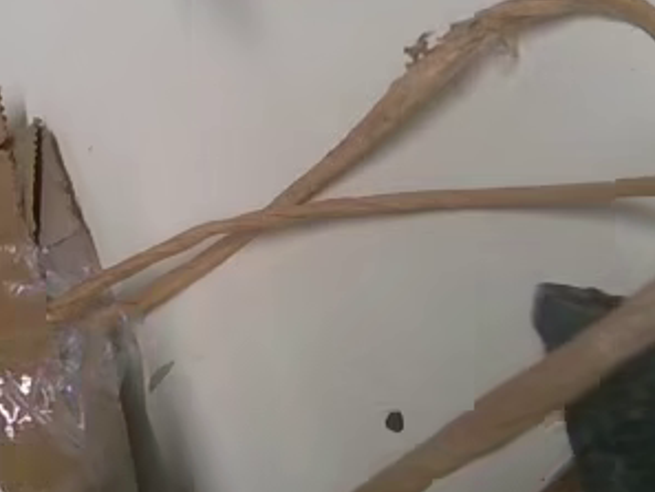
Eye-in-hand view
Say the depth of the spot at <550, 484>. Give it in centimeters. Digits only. 11.0
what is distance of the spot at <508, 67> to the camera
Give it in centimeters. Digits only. 13.7
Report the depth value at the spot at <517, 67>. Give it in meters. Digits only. 0.136
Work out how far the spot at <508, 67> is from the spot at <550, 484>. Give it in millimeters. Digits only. 62
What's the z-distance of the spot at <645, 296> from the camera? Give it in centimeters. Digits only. 8.7
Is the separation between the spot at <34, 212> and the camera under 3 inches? no
